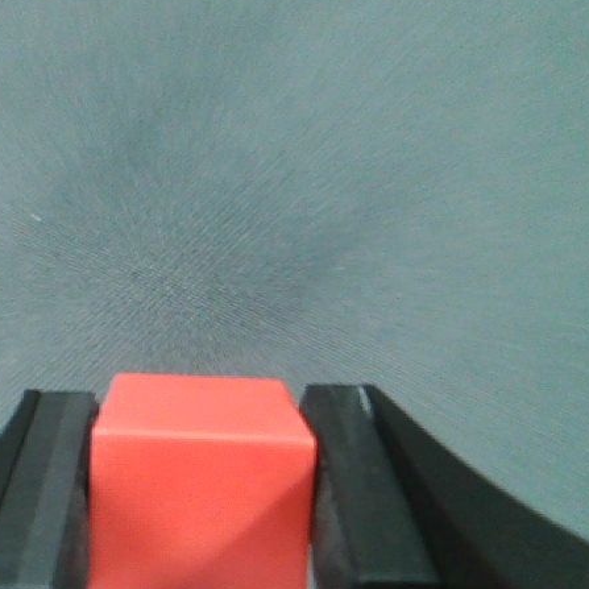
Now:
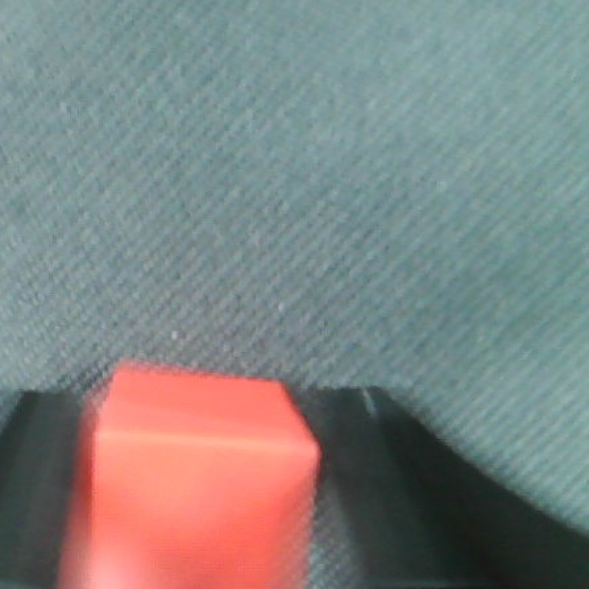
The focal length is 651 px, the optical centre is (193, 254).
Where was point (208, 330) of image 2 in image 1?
[218, 334]
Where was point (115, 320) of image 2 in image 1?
[171, 330]
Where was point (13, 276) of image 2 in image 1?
[120, 307]
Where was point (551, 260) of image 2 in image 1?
[386, 300]
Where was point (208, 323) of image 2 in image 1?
[218, 331]
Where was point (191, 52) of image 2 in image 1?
[209, 202]
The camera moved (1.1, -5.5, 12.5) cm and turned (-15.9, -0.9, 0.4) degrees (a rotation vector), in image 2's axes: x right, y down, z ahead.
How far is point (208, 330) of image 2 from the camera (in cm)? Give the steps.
Match in image 1: (218, 334)
Lens distortion: small
Without the rotation = (218, 334) rotated by (15.9, 0.9, -0.4) degrees = (228, 152)
Disparity in y = 152 - 330 = -178 px
Pixels from centre = 152 - 254 = -102 px
Depth = (focal length · move down - pixels from centre · move ahead) / disparity = (651 · (-5.5) - (-102) · 12.5) / (-178) = (-3580.5 - (-1275)) / (-178) = -2305.5 / (-178) = 13.0 cm
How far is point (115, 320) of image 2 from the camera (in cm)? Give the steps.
Match in image 1: (171, 330)
Lens distortion: small
Without the rotation = (171, 330) rotated by (15.9, 0.9, -0.4) degrees = (181, 148)
Disparity in y = 148 - 320 = -172 px
Pixels from centre = 148 - 254 = -106 px
Depth = (focal length · move down - pixels from centre · move ahead) / disparity = (651 · (-5.5) - (-106) · 12.5) / (-172) = (-3580.5 - (-1325)) / (-172) = -2255.5 / (-172) = 13.1 cm
